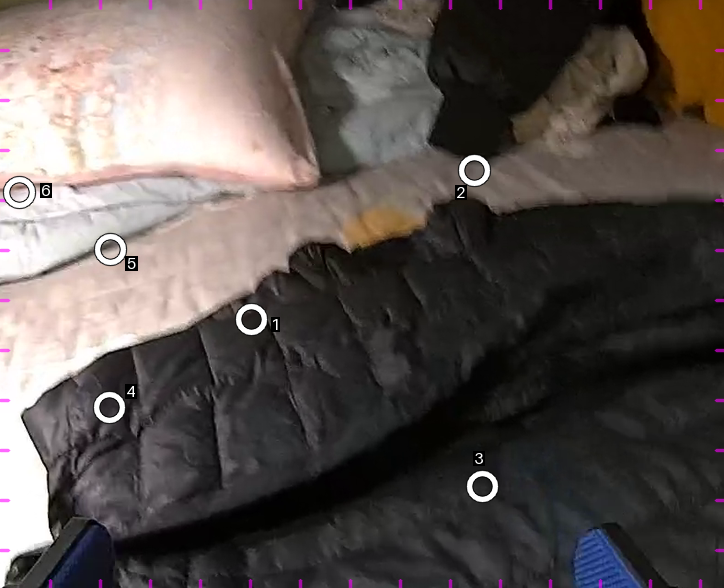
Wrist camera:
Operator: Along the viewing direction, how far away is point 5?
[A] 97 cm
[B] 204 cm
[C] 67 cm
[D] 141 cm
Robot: C
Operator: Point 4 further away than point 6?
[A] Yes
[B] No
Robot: B
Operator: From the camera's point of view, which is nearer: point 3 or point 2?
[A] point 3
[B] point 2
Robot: A
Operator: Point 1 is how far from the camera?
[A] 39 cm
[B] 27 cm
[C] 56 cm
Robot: A
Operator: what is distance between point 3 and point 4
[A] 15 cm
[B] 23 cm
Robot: B
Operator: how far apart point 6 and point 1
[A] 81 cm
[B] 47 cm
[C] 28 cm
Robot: B
